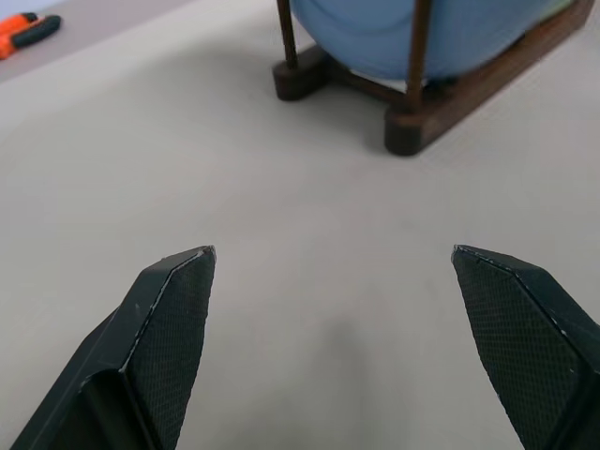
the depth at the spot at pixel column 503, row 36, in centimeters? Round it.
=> 17 centimeters.
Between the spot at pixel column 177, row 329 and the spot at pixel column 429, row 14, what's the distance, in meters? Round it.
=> 0.16 meters.
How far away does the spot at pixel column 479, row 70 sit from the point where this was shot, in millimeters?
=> 213 millimeters.
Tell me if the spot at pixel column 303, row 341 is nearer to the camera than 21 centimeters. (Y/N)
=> Y.
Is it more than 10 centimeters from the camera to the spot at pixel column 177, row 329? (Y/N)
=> N.
